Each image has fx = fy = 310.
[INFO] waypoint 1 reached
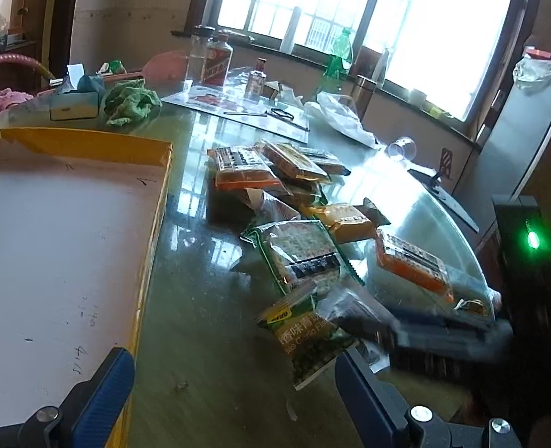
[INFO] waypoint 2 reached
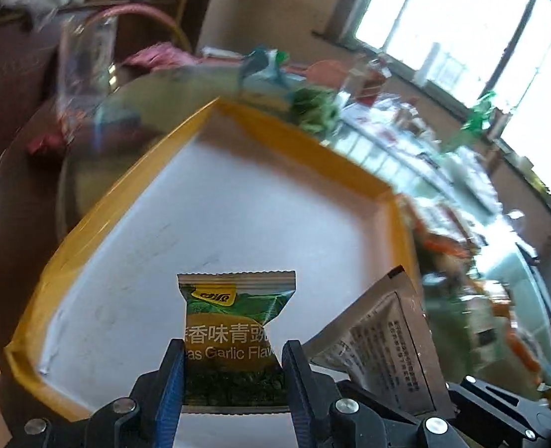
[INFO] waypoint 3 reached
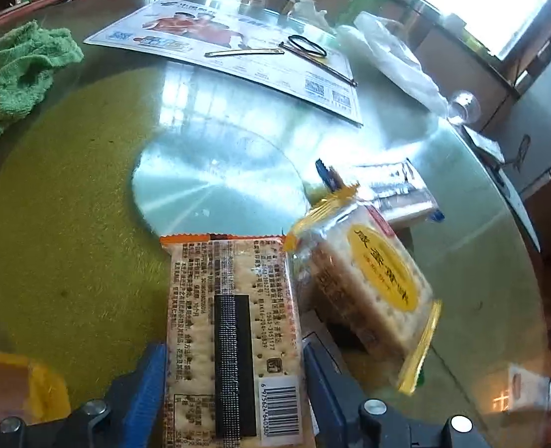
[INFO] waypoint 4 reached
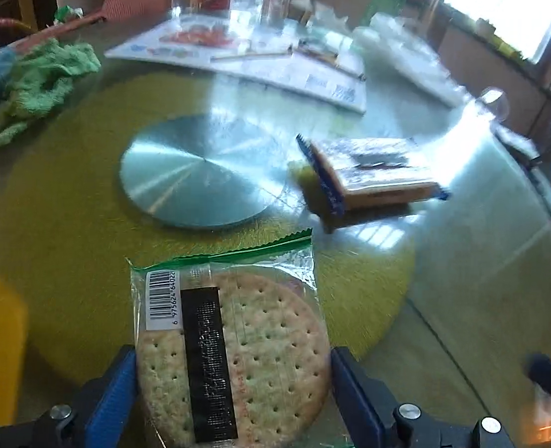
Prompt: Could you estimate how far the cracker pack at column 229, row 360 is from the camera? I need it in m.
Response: 0.098 m.

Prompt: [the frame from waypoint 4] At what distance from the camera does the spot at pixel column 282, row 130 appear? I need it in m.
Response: 0.252 m.

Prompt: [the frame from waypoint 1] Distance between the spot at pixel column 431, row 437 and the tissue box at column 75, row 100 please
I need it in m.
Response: 0.551 m.

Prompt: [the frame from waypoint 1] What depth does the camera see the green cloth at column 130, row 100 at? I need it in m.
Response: 0.435 m.

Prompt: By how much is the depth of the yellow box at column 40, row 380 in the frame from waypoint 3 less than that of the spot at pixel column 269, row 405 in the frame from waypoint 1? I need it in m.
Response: 0.128 m.

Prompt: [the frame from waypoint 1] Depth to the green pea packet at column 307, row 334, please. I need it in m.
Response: 0.192 m.

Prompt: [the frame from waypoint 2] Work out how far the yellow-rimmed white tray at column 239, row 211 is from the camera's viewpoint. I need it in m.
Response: 0.247 m.

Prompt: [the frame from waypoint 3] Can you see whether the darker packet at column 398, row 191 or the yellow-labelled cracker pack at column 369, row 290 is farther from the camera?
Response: The darker packet.

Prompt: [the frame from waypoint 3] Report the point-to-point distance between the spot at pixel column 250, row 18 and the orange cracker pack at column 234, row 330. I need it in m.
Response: 0.469 m.

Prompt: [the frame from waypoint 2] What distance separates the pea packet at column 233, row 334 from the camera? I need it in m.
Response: 0.110 m.

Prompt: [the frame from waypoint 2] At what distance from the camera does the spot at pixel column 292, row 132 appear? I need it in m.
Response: 0.316 m.

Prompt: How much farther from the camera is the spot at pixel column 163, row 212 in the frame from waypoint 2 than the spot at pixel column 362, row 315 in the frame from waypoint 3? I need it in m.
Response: 0.082 m.

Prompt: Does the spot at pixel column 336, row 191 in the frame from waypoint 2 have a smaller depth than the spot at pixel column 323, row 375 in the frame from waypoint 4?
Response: No.

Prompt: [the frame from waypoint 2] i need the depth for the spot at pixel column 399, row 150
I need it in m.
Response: 0.599 m.

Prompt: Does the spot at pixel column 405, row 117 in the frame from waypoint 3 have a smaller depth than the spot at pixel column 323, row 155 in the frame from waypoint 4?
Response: No.

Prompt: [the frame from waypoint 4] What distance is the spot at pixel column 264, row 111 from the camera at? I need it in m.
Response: 0.265 m.

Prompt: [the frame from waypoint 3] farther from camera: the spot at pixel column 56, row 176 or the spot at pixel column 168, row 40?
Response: The spot at pixel column 168, row 40.

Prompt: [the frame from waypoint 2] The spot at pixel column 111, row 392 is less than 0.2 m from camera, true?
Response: Yes.

